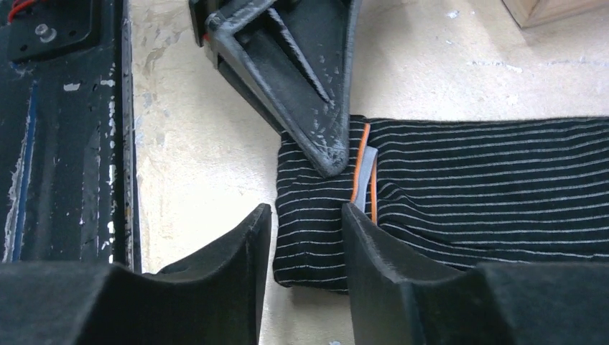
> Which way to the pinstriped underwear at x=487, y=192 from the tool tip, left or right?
Right.
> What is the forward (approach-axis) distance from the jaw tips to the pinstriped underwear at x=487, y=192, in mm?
~11 millimeters.
